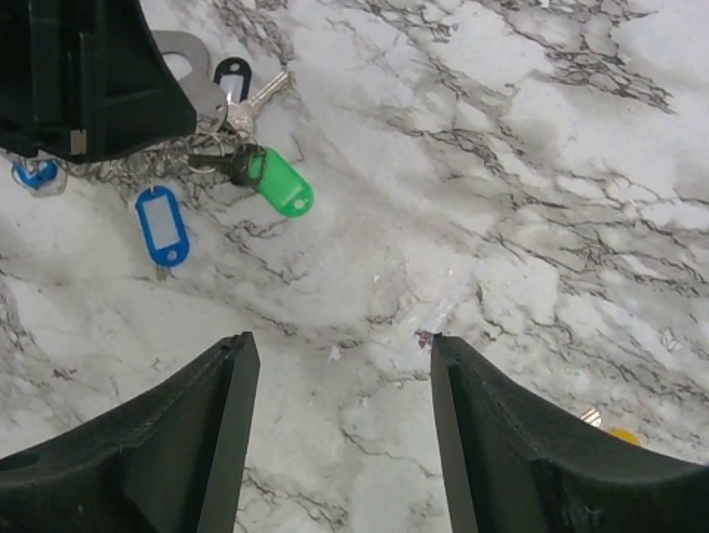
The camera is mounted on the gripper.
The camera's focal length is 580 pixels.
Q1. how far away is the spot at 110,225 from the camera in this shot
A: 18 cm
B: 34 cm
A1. B

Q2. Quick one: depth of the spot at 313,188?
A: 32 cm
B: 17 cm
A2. A

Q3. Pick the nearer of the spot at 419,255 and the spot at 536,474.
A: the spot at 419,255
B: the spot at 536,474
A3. B

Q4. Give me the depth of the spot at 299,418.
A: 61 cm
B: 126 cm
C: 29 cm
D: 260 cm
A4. C

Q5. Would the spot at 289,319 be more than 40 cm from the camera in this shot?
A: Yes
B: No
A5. B

